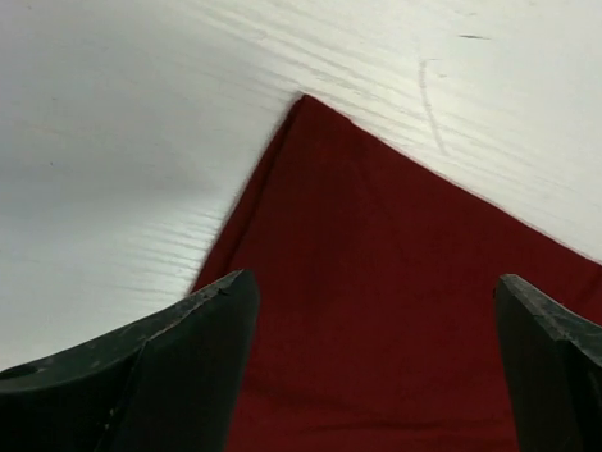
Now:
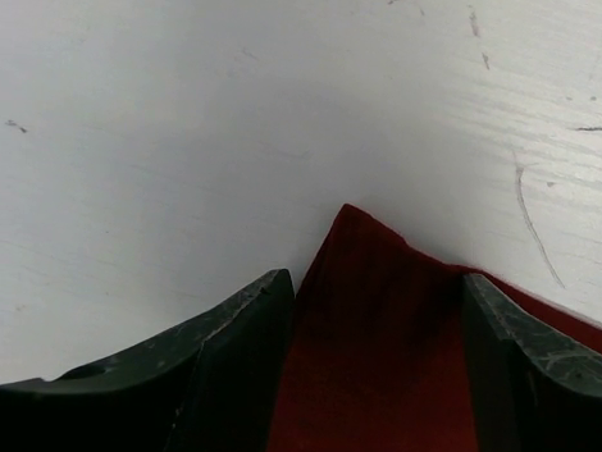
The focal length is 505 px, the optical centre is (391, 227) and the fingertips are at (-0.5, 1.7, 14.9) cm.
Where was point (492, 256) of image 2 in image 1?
[399, 130]
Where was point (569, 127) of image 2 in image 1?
[456, 33]
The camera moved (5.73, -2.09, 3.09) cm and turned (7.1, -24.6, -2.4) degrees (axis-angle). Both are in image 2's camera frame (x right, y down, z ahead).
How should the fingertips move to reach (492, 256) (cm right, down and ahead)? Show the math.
Match in image 1: (399, 130)
Lens distortion: small
Corrected for the turn = (399, 130) rotated by (-7.1, 24.6, 2.4) degrees = (633, 193)
Shift in x = 633 - 492 = 141 px
Pixels from centre = 633 - 391 = 242 px
Depth = (focal length * move right - pixels from centre * move ahead) / shift = (505 * 5.73 - 242 * 3.09) / 141 = (2893.65 - 747.78) / 141 = 2145.87 / 141 = 15.2 cm
Right of the camera = (x - centre x) * depth / focal length = (492 - 391) * 15.2 / 505 = 3.0 cm
Down from the camera = (y - centre y) * depth / focal length = (256 - 227) * 15.2 / 505 = 0.9 cm
Offset = (right, down, depth) - fingertips = (3.0, 0.9, 15.2) - (-0.5, 1.7, 14.9) = (3.5, -0.8, 0.3) cm
Between the fingers? maybe
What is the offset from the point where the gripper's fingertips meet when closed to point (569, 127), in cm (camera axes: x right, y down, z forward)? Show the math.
Match in image 1: (456, 33)
Lens distortion: small
Corrected for the turn = (456, 33) rotated by (-7.1, 24.6, 2.4) degrees = (706, 85)
Shift in x = 706 - 569 = 137 px
Pixels from centre = 706 - 391 = 315 px
Depth = (focal length * move right - pixels from centre * move ahead) / shift = (505 * 5.73 - 315 * 3.09) / 137 = (2893.65 - 973.35) / 137 = 1920.3 / 137 = 14.0 cm
Right of the camera = (x - centre x) * depth / focal length = (569 - 391) * 14.0 / 505 = 4.9 cm
Down from the camera = (y - centre y) * depth / focal length = (127 - 227) * 14.0 / 505 = -2.8 cm
Offset = (right, down, depth) - fingertips = (4.9, -2.8, 14.0) - (-0.5, 1.7, 14.9) = (5.4, -4.5, -0.9) cm
Between the fingers? no
